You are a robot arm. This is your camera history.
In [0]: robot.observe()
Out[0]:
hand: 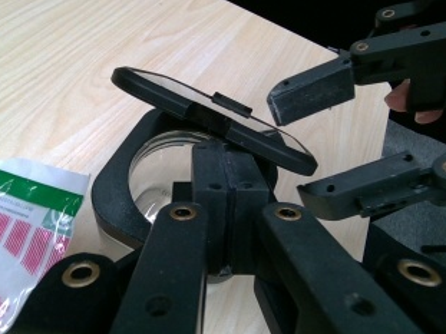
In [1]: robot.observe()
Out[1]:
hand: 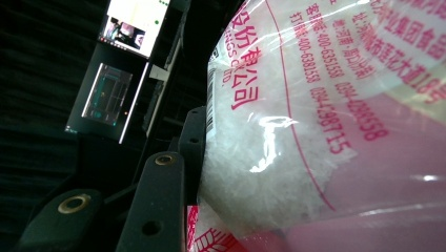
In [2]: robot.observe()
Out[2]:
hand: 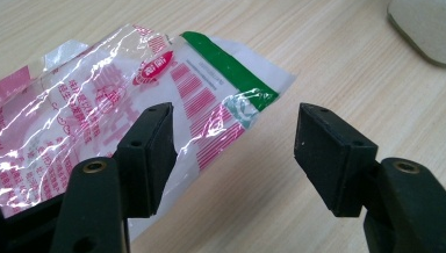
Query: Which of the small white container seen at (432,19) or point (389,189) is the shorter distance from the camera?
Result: point (389,189)
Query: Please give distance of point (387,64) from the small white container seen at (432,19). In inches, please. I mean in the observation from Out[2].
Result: 1.7
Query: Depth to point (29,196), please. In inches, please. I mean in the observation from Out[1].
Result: 73.9
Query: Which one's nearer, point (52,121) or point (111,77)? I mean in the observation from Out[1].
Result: point (111,77)
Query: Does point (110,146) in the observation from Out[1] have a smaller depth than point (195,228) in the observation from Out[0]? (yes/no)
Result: no
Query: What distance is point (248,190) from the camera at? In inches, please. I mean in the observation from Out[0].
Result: 3.2
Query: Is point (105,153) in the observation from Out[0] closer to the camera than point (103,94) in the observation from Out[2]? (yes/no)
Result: no
